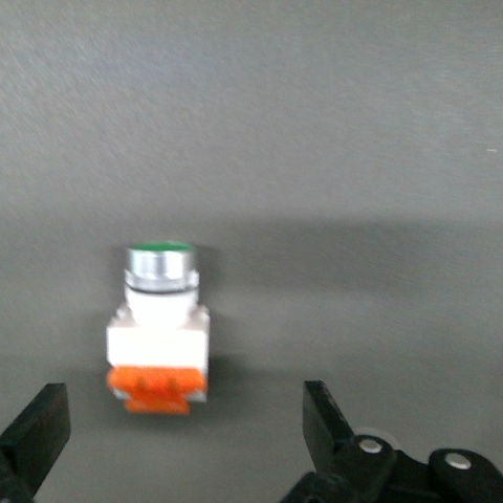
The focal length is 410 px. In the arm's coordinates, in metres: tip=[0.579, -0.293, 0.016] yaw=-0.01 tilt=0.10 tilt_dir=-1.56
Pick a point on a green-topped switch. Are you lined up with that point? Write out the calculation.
Green-topped switch: pixel (158, 326)
Where the gripper would land: (187, 409)
Offset right in the image ~ -0.009 m
Offset up in the image ~ 0.037 m
Image right, in the arm's axes = (cos(yaw), sin(yaw)) = (cos(-0.01), sin(-0.01)) = (1.000, -0.010)
Image up, in the arm's axes = (-sin(yaw), cos(yaw)) = (0.010, 1.000)
Move = offset right * image right + offset up * image up = -0.009 * (1.000, -0.010) + 0.037 * (0.010, 1.000) = (-0.009, 0.037) m
Goal = tip + move = (0.579, -0.293) + (-0.009, 0.037) = (0.570, -0.256) m
Distance to move = sqrt((-0.009)**2 + 0.037**2) = 0.038 m
Lined up (within 0.02 m)? 0.038 >= 0.02, so no
